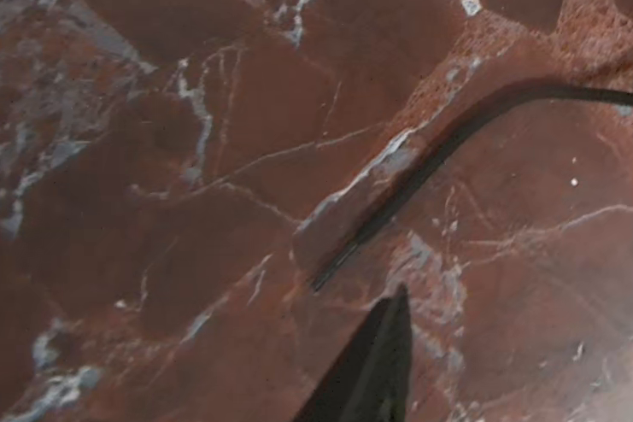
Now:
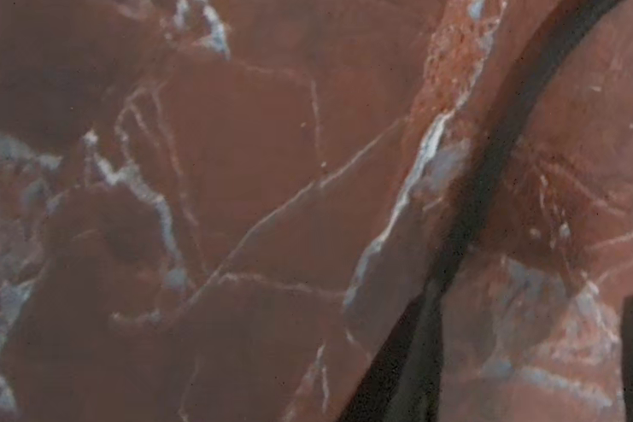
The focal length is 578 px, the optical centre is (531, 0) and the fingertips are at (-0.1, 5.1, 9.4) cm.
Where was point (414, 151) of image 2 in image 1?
[383, 145]
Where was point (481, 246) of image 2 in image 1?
[400, 220]
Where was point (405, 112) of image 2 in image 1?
[387, 119]
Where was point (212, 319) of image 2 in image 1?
[202, 211]
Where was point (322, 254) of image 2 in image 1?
[298, 191]
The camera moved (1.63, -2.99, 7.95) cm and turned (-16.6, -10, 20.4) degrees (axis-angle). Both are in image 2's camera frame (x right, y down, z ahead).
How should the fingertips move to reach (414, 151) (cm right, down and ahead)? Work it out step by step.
Match in image 1: (383, 145)
Lens distortion: small
With the camera's turn undone = (383, 145) rotated by (16.6, 10, -20.4) degrees = (516, -1)
Shift in y = -1 - 151 = -152 px
Pixels from centre = -1 - 0 = -1 px
Depth = (focal length × move down - pixels from centre × move ahead) / shift = (578 × (-2.99) - (-1) × 7.95) / (-152) = (-1728.22 - (-7.95)) / (-152) = -1720.27 / (-152) = 11.3 cm
Right of the camera ≈ -2.3 cm
Down from the camera ≈ 2.8 cm
From the fingertips = (right, down, depth) - fingertips = (-2.3, 2.8, 11.3) - (-0.1, 5.1, 9.4) = (-2.2, -2.3, 1.9) cm
Between the fingers? no
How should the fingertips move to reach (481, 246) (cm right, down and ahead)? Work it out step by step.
Match in image 1: (400, 220)
Lens distortion: small
With the camera's turn undone = (400, 220) rotated by (16.6, 10, -20.4) degrees = (556, 56)
Shift in y = 56 - 246 = -190 px
Pixels from centre = 56 - 0 = 56 px
Depth = (focal length × move down - pixels from centre × move ahead) / shift = (578 × (-2.99) - 56 × 7.95) / (-190) = (-1728.22 - 445.2) / (-190) = -2173.42 / (-190) = 11.4 cm
Right of the camera ≈ -1.0 cm
Down from the camera ≈ 4.6 cm
From the fingertips = (right, down, depth) - fingertips = (-1.0, 4.6, 11.4) - (-0.1, 5.1, 9.4) = (-0.9, -0.5, 2.0) cm
Between the fingers? no
